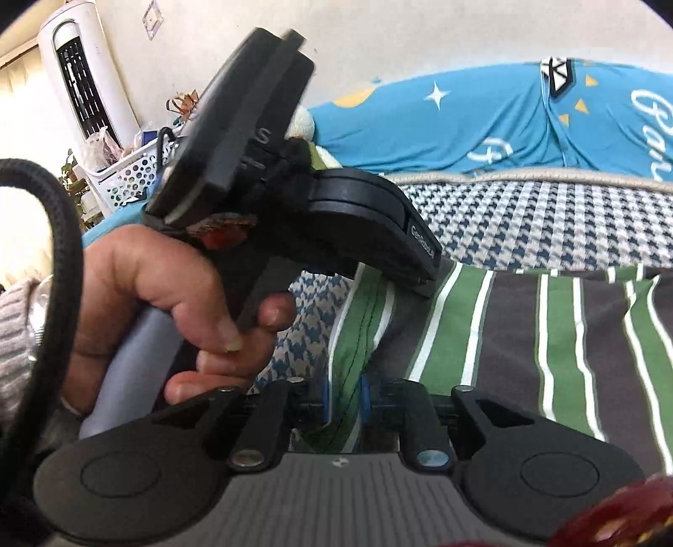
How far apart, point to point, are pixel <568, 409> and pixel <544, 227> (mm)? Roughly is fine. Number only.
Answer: 214
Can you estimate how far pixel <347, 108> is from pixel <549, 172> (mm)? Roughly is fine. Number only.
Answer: 399
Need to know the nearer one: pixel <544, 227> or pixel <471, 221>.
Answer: pixel <544, 227>
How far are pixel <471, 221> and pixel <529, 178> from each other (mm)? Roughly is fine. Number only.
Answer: 148
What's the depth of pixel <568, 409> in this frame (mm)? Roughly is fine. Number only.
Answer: 132
